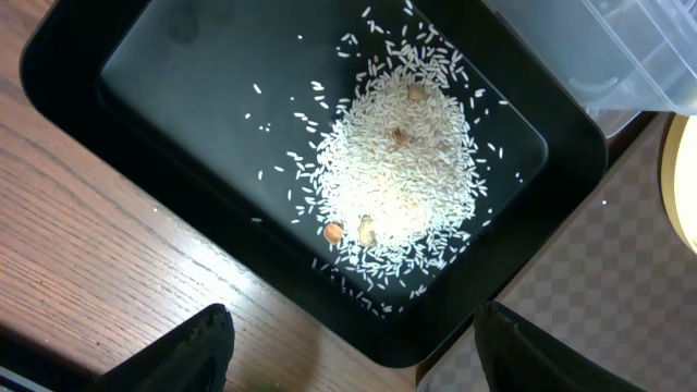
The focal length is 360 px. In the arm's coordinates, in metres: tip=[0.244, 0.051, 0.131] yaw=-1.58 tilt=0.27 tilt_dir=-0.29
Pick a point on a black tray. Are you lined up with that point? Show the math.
Black tray: at (150, 102)
Going straight down, the gripper lands at: (333, 207)
Offset right in the image ≈ -0.112 m
Offset up in the image ≈ 0.065 m
Image right, in the arm's axes = (cos(yaw), sin(yaw)) = (cos(-1.58), sin(-1.58)) = (-0.009, -1.000)
Image up, in the arm's axes = (-sin(yaw), cos(yaw)) = (1.000, -0.009)
Move = offset right · image right + offset up · image up = -0.112 · (-0.009, -1.000) + 0.065 · (1.000, -0.009) = (0.066, 0.111) m
Goal = tip + move = (0.244, 0.051) + (0.066, 0.111) = (0.310, 0.162) m
Distance to move = √(0.066² + 0.111²) = 0.129 m
Lined up (within 0.02 m)? 0.129 ≥ 0.02, so no
